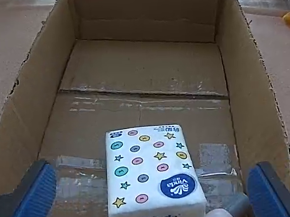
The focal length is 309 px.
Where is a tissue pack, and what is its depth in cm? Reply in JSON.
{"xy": [154, 182], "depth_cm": 17.5}
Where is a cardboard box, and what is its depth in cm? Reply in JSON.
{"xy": [265, 88], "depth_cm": 19.9}
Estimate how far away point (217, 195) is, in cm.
20.3
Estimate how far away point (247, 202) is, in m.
0.18
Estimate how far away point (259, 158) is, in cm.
19.1
